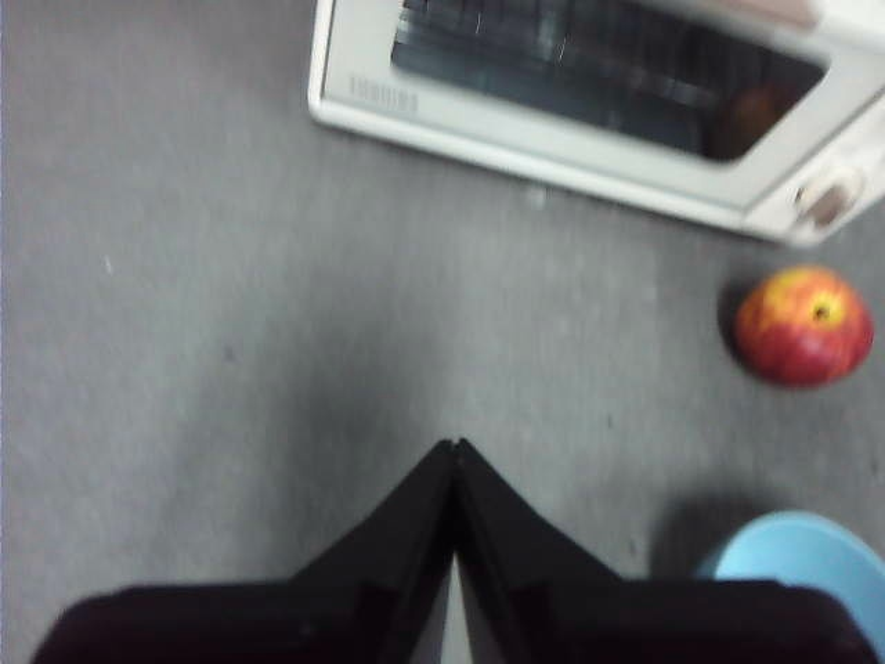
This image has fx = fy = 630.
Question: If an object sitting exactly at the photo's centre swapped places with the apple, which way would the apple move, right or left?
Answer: left

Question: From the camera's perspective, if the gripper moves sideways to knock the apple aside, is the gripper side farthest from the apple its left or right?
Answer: left

